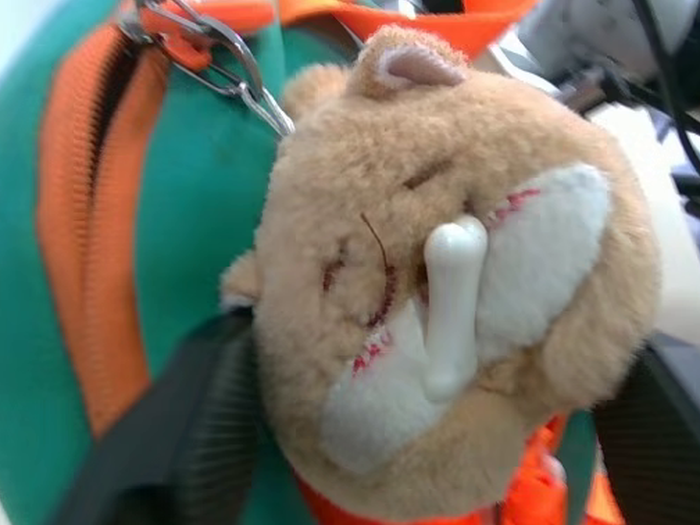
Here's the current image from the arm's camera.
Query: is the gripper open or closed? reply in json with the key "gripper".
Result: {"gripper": "open"}
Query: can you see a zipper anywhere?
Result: yes, there's an orange one on the left side.
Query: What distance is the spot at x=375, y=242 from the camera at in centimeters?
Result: 7.9 cm
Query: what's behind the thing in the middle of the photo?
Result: it's in front of a green fabric bag with orange trim.
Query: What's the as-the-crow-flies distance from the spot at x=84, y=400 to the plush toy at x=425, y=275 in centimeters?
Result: 6.1 cm
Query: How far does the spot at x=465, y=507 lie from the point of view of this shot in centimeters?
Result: 8.3 cm
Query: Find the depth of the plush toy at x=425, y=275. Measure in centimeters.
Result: 8.0 cm
